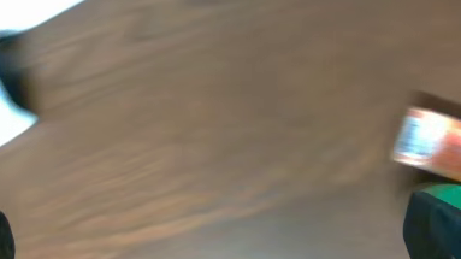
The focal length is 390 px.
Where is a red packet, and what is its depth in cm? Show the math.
Pixel: (450, 147)
Endpoints: (444, 175), (460, 121)
Apparent size = sqrt((460 - 444)^2 + (175 - 121)^2) = 56 px
Actual size: about 5.2 cm
Distance from the camera = focal length * actual size / apparent size = 390 * 5.2 / 56 = 36.2 cm
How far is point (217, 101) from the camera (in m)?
0.47
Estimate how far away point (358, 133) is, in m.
0.40
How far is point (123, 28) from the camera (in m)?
0.54
